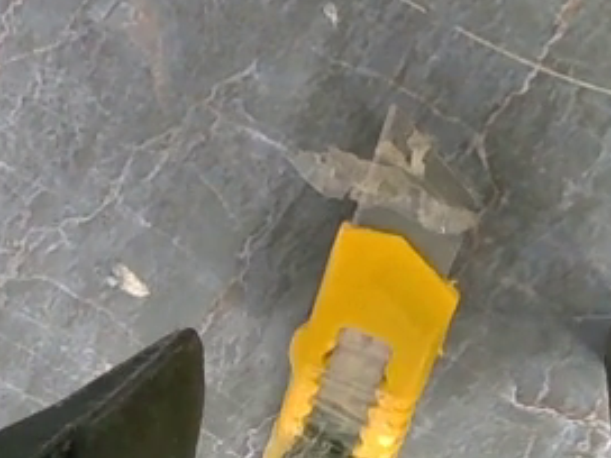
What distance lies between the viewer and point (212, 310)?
0.166m

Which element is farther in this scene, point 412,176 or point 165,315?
point 165,315

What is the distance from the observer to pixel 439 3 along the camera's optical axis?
13.3 cm

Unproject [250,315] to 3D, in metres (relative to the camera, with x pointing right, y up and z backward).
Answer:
(-0.010, -0.016, -0.164)

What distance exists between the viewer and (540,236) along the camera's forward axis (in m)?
0.142

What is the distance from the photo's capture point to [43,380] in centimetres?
18.4

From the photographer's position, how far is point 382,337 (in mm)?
144

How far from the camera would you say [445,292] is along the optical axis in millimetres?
142

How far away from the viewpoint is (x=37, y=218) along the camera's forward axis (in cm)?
16.9

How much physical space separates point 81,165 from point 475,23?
2.90 inches

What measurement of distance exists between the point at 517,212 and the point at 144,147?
2.55 inches

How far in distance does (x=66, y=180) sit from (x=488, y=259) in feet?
0.250

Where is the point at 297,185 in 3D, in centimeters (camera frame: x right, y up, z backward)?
(-0.1, 0.7, -15.1)

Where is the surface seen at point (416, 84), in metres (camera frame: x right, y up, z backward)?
(0.018, 0.023, -0.139)

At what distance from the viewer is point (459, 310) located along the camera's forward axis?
152 mm

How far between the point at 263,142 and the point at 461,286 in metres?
0.041

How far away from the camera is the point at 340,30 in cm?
13.9

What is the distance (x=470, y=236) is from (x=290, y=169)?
32 mm

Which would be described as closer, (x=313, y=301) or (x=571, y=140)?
(x=571, y=140)

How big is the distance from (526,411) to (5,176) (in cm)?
10.4

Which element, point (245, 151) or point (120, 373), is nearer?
point (120, 373)
